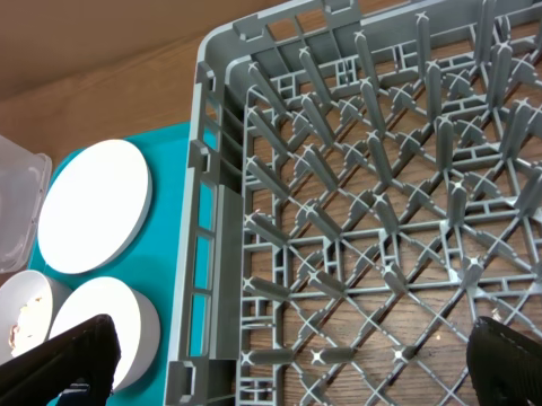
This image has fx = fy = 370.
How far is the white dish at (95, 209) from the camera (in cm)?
47.5
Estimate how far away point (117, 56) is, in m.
0.620
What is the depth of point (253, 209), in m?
0.403
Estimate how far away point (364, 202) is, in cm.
33.7
